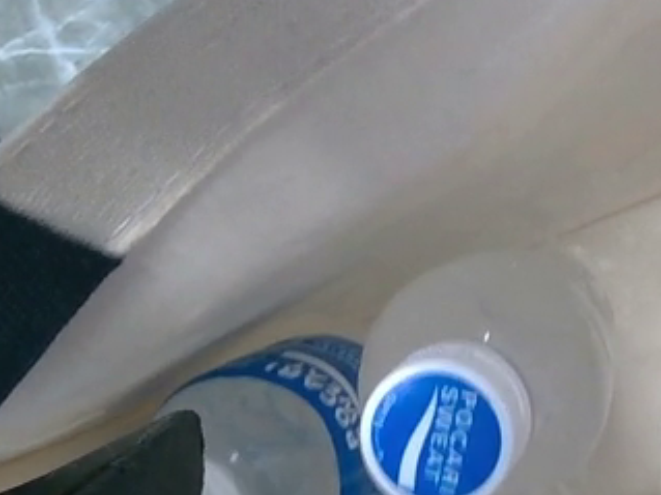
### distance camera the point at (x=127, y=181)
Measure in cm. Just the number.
13.2

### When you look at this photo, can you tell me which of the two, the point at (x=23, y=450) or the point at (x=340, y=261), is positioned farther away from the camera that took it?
point at (x=340, y=261)

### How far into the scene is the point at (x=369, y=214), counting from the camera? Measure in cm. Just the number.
18.0

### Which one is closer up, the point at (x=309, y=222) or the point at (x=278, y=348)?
point at (x=309, y=222)

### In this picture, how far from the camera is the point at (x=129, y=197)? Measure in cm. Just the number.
13.5

